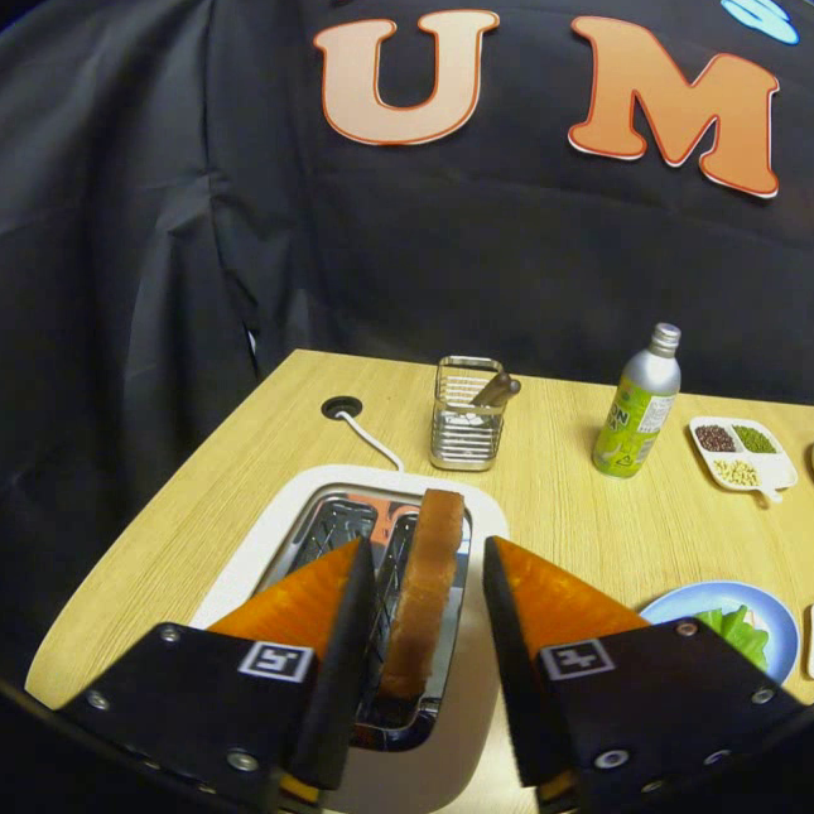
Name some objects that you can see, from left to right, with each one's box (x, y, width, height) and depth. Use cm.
- metal wire basket: [430, 356, 75, 115], 42.0 cm
- green bottle: [593, 323, 88, 155], 36.7 cm

